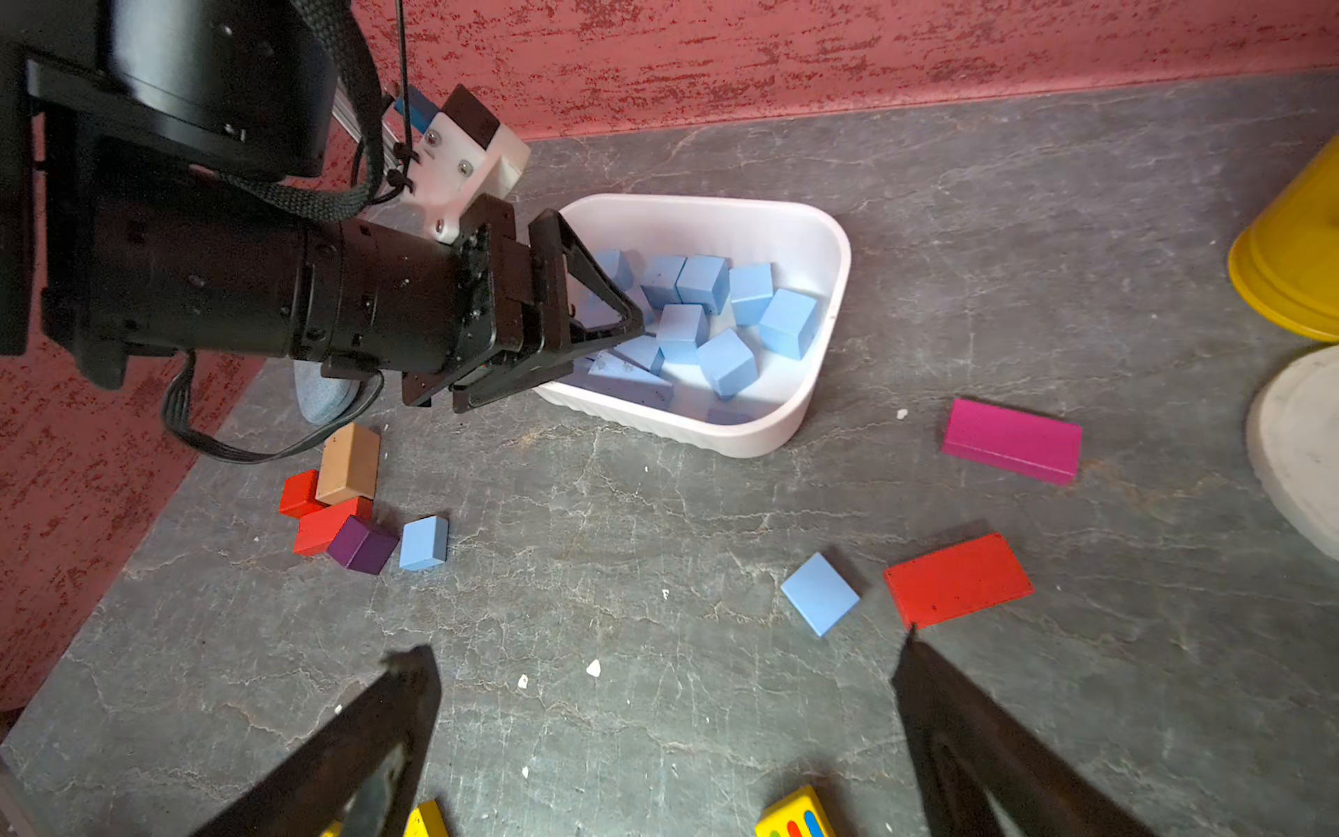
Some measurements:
With pixel rows counted downward from the top edge, which has the smaller row number, the magenta brick seen at x=1014, y=441 or the red brick seen at x=957, y=578?

the magenta brick

Would the horizontal pixel coordinate of the centre be larger than that of the magenta brick seen at x=1014, y=441?

no

